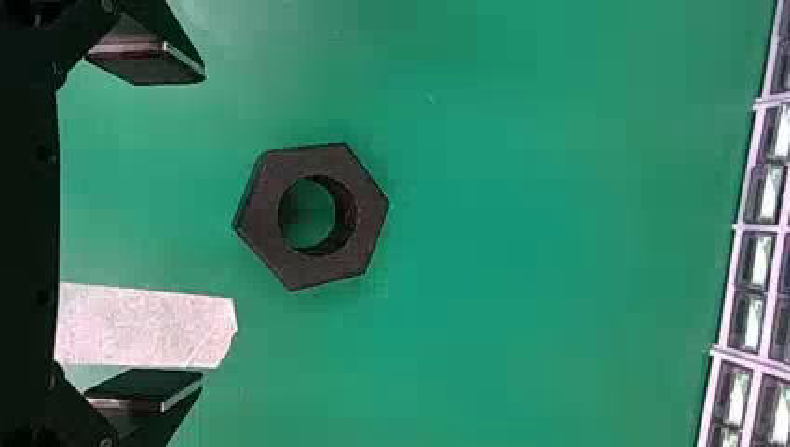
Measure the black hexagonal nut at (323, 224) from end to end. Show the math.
True size ≈ 9.8 cm
Opposite edges: (261, 155), (366, 271)
Apparent size = √((366 − 261)² + (271 − 155)²) = 156 px
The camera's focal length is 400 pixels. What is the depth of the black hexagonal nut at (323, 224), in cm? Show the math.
Depth = focal length × true size ÷ apparent size = 400 × 9.8 ÷ 156 = 25.1 cm
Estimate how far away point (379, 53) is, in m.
0.323
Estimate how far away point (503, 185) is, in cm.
37.5
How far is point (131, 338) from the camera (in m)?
0.257
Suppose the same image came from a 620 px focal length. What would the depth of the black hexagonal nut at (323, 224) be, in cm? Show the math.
Depth = focal length × true size ÷ apparent size = 620 × 9.8 ÷ 156 = 38.9 cm
